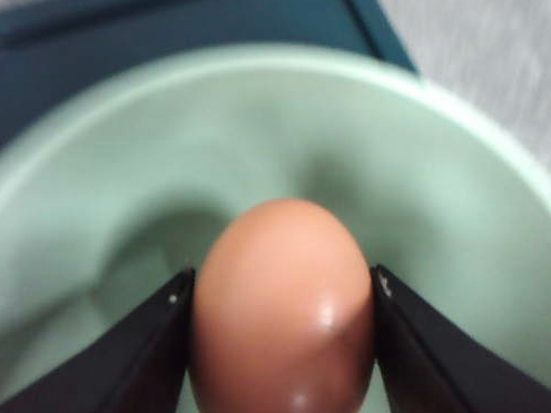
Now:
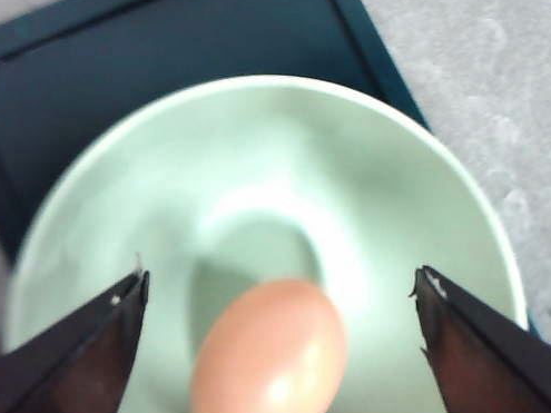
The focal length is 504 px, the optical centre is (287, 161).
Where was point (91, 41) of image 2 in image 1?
[82, 43]
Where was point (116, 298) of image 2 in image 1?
on the gripper
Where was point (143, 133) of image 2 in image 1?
[141, 122]
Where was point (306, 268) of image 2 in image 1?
hidden
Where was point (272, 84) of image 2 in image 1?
[307, 70]
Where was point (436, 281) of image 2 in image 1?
on the gripper
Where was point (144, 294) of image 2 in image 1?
on the gripper
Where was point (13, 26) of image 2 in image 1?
out of view
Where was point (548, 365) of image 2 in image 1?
on the gripper
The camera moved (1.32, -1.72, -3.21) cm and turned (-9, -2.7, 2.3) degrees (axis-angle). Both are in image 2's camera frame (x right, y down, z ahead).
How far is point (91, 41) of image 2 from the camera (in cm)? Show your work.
In image 1: (82, 43)
Lens distortion: small
With the camera's turn undone = (82, 43) rotated by (9, 2.7, -2.3) degrees = (94, -33)
Disparity in y = -33 - 41 = -74 px
Pixels from centre = -33 - 161 = -194 px
Depth = (focal length * move down - pixels from centre * move ahead) / disparity = (504 * (-1.72) - (-194) * (-3.21)) / (-74) = (-866.88 - 622.74) / (-74) = -1489.62 / (-74) = 20.1 cm
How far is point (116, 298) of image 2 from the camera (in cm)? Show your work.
In image 1: it moves with the camera, so can't triangulate
Depth by eye ≈ 10.9 cm
